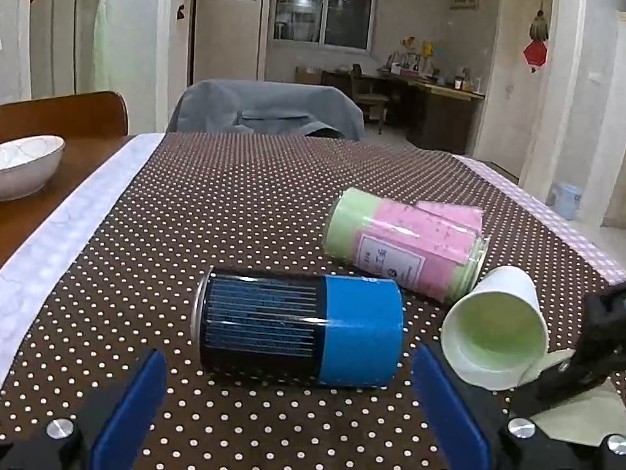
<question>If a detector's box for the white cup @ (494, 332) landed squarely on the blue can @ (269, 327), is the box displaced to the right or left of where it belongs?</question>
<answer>left</answer>
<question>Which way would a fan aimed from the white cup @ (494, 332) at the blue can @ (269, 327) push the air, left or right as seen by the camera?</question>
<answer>left</answer>
